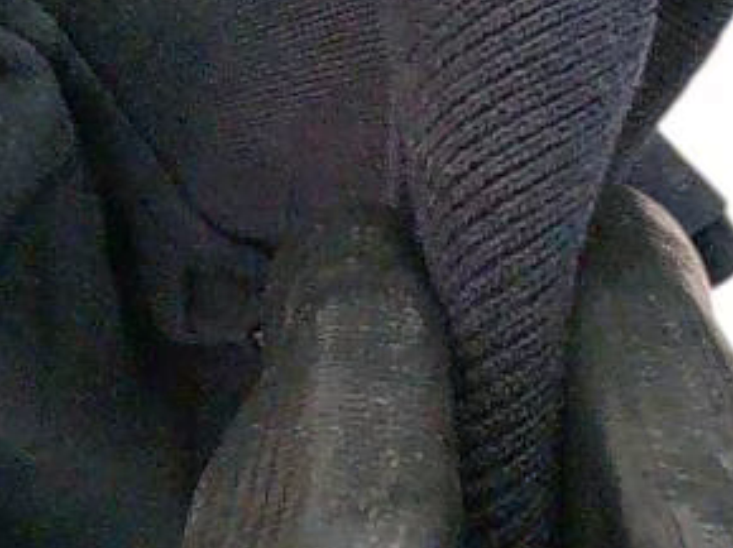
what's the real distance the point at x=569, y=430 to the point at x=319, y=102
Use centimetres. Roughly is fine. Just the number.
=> 7
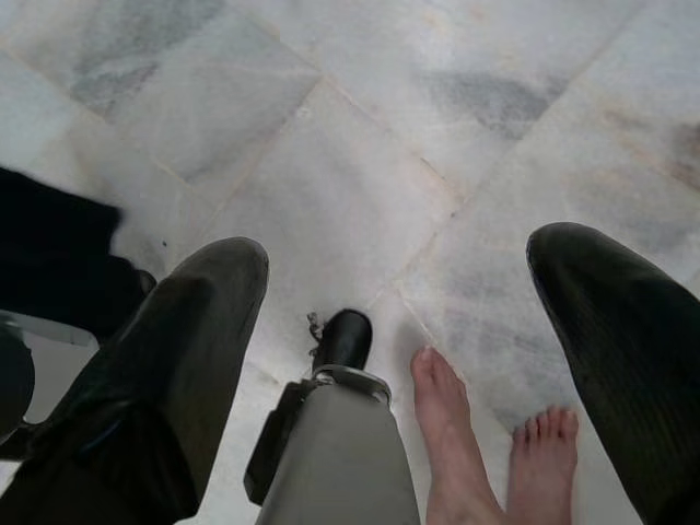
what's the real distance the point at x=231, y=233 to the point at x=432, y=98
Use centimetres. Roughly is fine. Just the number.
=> 34
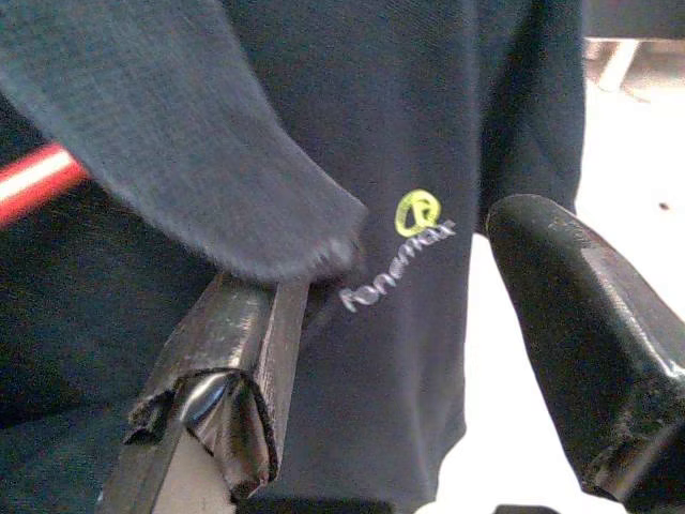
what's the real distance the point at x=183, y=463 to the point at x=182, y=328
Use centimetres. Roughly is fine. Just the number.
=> 2
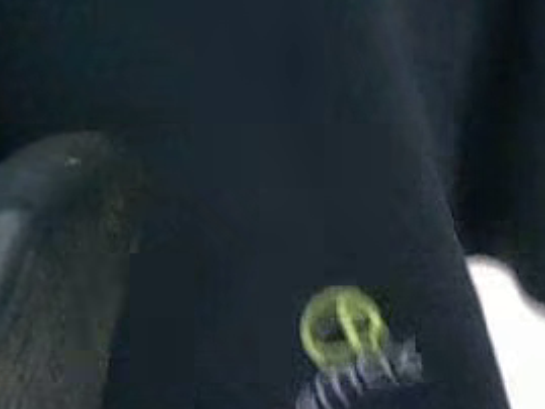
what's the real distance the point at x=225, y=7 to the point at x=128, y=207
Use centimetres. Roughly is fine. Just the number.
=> 7
